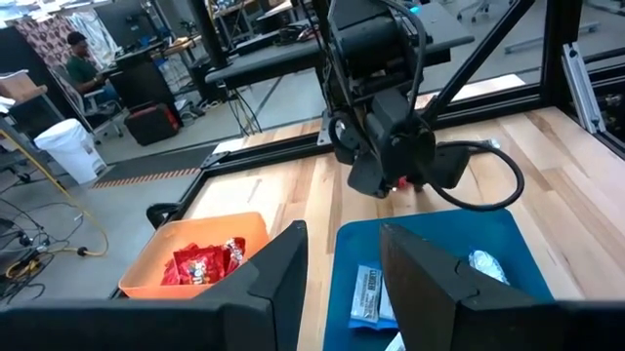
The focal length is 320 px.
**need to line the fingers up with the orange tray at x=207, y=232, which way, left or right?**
left

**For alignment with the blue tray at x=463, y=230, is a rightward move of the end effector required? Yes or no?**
Yes

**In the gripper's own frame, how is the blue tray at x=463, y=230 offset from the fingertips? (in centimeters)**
15.6 to the right, then 12.1 down, then 21.7 forward

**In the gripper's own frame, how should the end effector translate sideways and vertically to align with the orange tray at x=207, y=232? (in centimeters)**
18.1 to the left, then 19.4 down

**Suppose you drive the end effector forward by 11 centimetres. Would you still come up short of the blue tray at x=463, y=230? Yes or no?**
Yes

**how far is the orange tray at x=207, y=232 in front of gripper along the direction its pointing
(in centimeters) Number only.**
34.1

